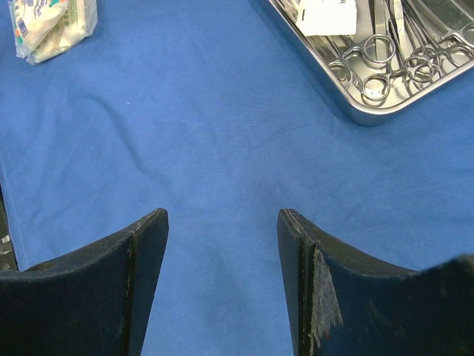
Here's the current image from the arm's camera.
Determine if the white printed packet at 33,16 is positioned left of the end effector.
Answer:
yes
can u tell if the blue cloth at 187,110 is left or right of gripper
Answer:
The answer is left.
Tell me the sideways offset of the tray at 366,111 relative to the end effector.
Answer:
For the tray at 366,111: 11.1cm right.
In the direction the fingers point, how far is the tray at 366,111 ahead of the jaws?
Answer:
10.3cm in the pointing direction.
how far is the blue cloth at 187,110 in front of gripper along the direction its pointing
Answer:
Close to 17.7cm.
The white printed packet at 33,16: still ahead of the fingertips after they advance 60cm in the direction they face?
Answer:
no
